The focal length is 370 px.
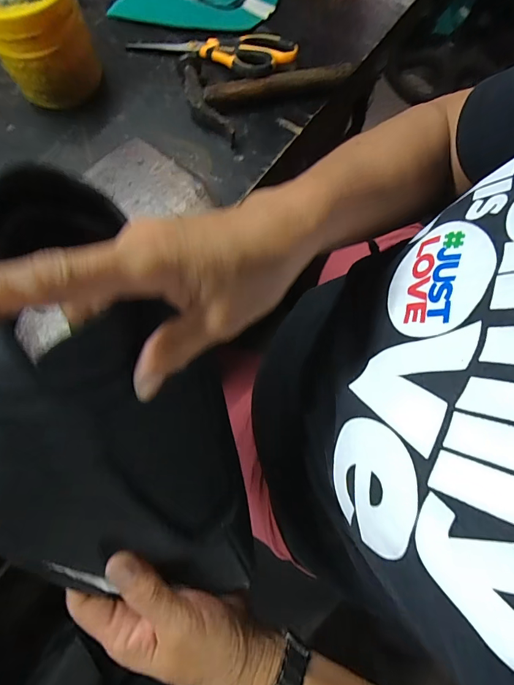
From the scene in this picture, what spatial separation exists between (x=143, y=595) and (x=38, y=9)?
0.471 meters

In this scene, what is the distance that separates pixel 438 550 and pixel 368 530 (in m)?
0.042

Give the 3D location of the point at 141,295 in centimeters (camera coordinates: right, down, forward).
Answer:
(-4.9, -2.0, 15.2)

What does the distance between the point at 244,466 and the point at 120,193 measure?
1.034 ft

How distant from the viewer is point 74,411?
0.175 meters

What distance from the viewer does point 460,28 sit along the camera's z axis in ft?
3.899

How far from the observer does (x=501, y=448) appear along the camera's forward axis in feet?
0.496

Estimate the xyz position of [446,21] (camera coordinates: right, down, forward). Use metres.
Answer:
(0.626, -1.072, 1.200)

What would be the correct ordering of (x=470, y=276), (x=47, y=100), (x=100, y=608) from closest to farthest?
1. (x=470, y=276)
2. (x=100, y=608)
3. (x=47, y=100)

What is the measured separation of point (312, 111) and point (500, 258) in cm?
31.2

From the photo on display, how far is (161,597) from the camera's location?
0.738 feet

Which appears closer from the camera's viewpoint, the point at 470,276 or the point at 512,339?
the point at 512,339

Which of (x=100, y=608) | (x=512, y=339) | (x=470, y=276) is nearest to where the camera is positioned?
(x=512, y=339)

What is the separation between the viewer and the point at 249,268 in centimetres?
16.6

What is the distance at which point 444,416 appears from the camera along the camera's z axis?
17.2 cm

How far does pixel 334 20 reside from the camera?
43.7 cm

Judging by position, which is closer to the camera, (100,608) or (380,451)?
(380,451)

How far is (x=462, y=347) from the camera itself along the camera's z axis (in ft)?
0.622

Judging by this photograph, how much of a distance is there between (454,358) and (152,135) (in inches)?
14.95

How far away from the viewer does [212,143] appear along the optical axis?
1.298 feet

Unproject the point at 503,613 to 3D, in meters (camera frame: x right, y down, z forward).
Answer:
(0.082, 0.090, 0.133)

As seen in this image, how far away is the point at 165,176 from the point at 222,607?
36.7 cm

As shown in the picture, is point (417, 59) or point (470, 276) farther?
point (417, 59)
